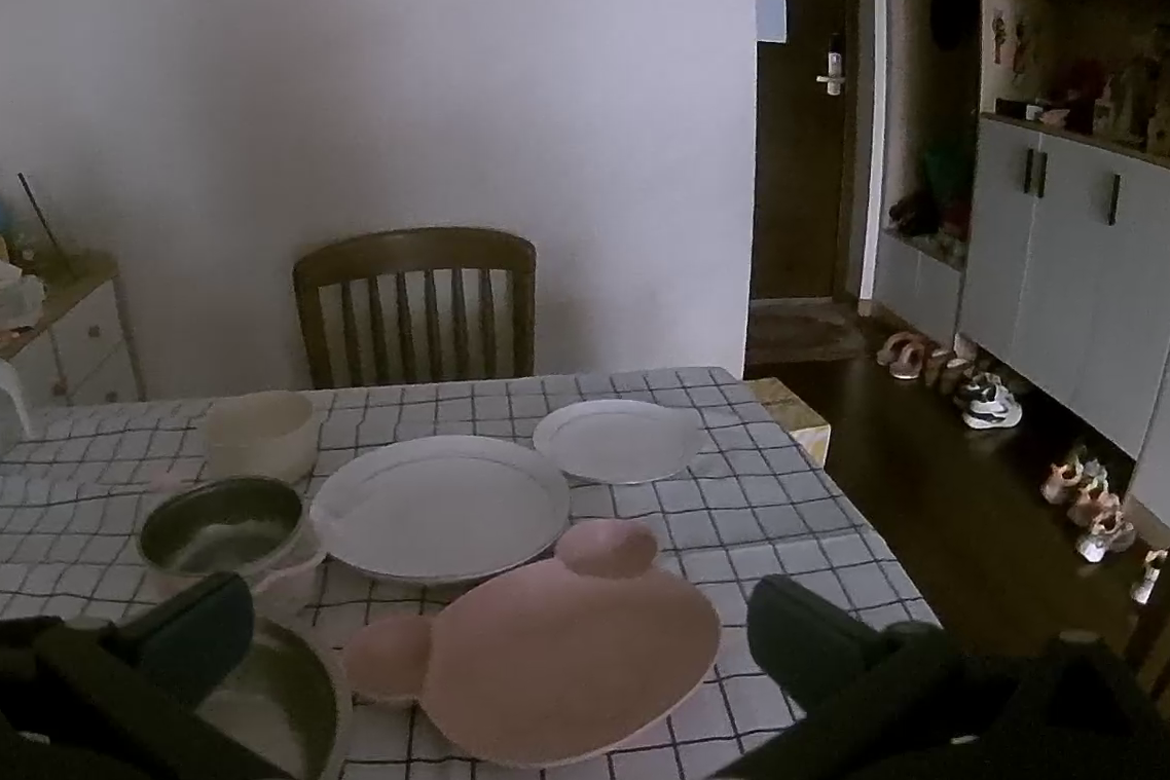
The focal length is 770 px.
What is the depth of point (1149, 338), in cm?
151.4
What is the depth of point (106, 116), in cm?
128.9
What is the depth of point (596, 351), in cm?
157.7
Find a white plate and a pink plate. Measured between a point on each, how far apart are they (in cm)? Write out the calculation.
White plate: at (596, 440), depth ≈ 73.6 cm
Pink plate: at (573, 650), depth ≈ 47.9 cm
Offset in the image plane ≈ 13.1 cm
Depth offset = 73.6 − 47.9 = 25.7 cm
Straight-line distance = √(offset in the image plane² + depth offset²) = √(13.1² + 25.7²) = 28.8 cm
